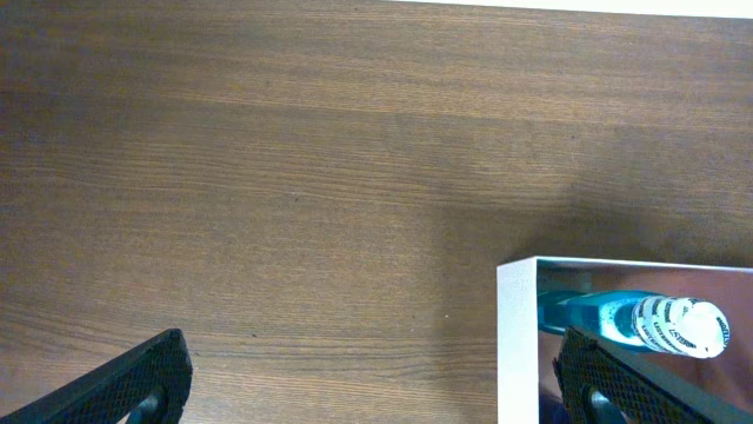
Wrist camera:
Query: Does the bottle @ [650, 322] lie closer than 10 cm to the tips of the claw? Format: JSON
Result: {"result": false}
